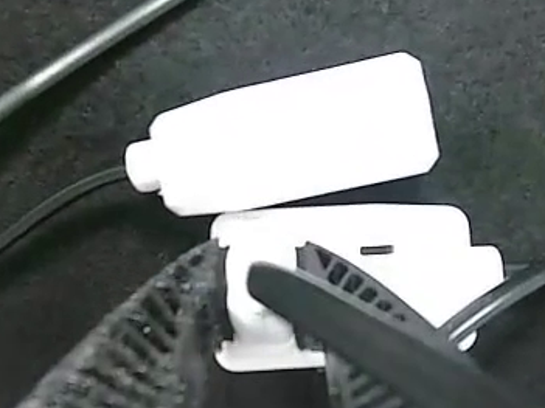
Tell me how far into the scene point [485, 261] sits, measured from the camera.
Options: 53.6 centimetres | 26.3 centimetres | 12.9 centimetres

12.9 centimetres

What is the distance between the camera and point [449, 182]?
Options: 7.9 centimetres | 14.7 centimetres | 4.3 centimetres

14.7 centimetres

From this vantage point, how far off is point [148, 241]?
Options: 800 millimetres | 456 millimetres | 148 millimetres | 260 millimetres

148 millimetres

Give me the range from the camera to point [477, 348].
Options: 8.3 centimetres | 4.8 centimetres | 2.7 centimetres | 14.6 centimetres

14.6 centimetres

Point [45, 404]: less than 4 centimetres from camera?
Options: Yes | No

No

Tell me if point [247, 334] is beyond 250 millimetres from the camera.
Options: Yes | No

No

